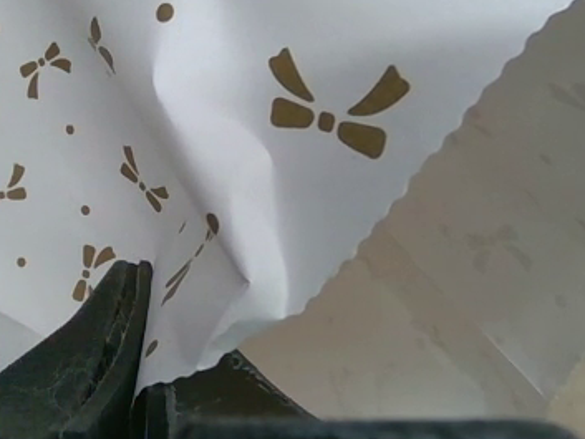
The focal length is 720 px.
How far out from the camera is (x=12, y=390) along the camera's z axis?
0.256 feet

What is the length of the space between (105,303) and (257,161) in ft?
0.112

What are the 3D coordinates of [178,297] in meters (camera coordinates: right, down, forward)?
(-0.019, 0.013, 0.118)

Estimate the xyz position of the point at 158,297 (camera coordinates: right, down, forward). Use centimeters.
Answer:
(-2.3, 1.3, 11.9)

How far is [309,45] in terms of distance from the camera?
12.0cm

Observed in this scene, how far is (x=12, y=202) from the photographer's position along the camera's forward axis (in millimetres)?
196

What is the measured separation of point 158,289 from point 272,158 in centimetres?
3.0

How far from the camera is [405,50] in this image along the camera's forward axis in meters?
0.113

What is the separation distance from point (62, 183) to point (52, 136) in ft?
0.045

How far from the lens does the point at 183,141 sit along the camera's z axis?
122 mm

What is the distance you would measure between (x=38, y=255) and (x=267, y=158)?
0.100 meters

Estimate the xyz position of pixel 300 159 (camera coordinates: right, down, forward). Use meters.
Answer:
(0.001, -0.010, 0.117)

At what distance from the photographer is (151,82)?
0.127 m

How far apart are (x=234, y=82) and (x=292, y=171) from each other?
20 mm

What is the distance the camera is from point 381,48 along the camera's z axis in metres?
0.115

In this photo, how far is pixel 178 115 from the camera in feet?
0.407

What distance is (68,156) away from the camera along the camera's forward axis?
0.191 m
